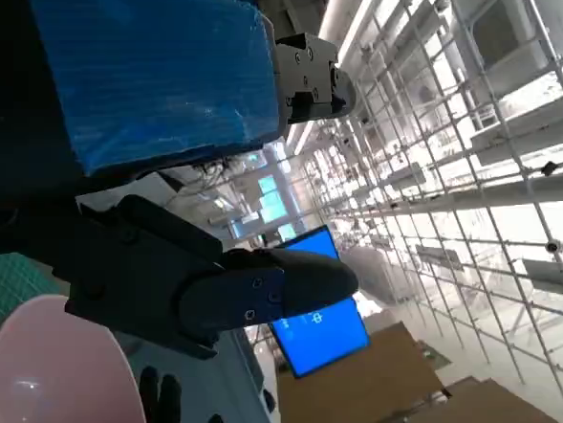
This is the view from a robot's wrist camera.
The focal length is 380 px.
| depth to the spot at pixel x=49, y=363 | 30.9 cm |
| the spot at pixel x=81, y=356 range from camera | 32.1 cm |
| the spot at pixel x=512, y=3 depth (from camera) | 240.6 cm |
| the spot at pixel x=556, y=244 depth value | 274.7 cm |
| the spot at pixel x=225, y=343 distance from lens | 109.9 cm |
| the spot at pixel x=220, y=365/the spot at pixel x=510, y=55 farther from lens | the spot at pixel x=510, y=55 |
